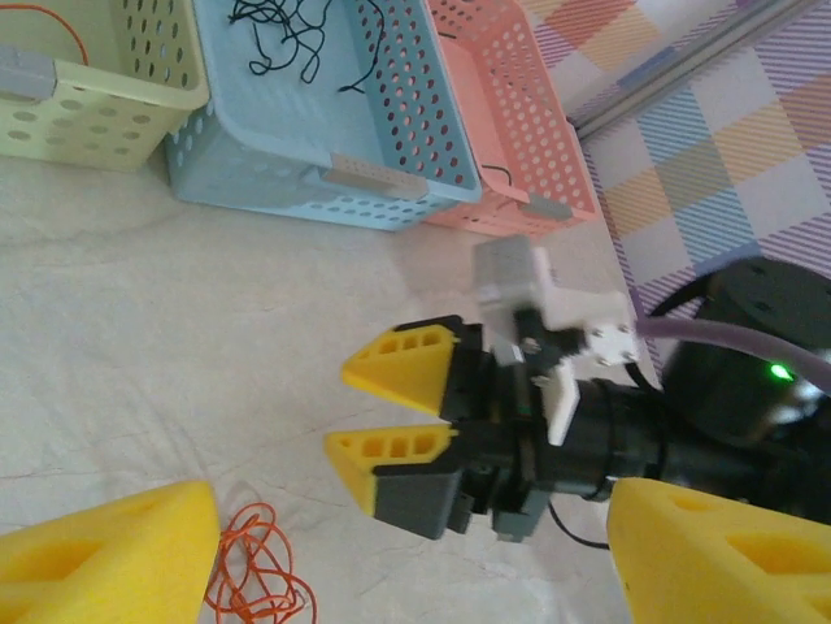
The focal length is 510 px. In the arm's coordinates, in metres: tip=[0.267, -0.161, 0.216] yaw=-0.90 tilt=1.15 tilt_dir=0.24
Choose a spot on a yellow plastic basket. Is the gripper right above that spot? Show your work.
Yellow plastic basket: pixel (101, 113)
Going straight down, the gripper lands at: (98, 567)
Offset right in the image ≈ -0.064 m
Offset up in the image ≈ 0.180 m
Image right, in the arm's axes = (cos(yaw), sin(yaw)) = (cos(-0.90), sin(-0.90)) = (0.622, -0.783)
Image up, in the arm's axes = (-sin(yaw), cos(yaw)) = (0.783, 0.622)
Move = offset right · image right + offset up · image up = -0.064 · (0.622, -0.783) + 0.180 · (0.783, 0.622) = (0.101, 0.162) m
Goal = tip + move = (0.267, -0.161) + (0.101, 0.162) = (0.368, 0.001) m
Length of the move = √(0.101² + 0.162²) = 0.191 m
Lined up (within 0.02 m)? 0.191 ≥ 0.02, so no
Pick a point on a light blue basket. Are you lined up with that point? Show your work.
Light blue basket: pixel (292, 168)
Going straight down, the gripper lands at: (98, 567)
Offset right in the image ≈ 0.027 m
Offset up in the image ≈ 0.200 m
Image right, in the arm's axes = (cos(yaw), sin(yaw)) = (cos(-0.90), sin(-0.90)) = (0.622, -0.783)
Image up, in the arm's axes = (-sin(yaw), cos(yaw)) = (0.783, 0.622)
Move = offset right · image right + offset up · image up = 0.027 · (0.622, -0.783) + 0.200 · (0.783, 0.622) = (0.173, 0.103) m
Goal = tip + move = (0.267, -0.161) + (0.173, 0.103) = (0.440, -0.058) m
Length of the move = √(0.173² + 0.103²) = 0.201 m
Lined up (within 0.02 m)? 0.201 ≥ 0.02, so no
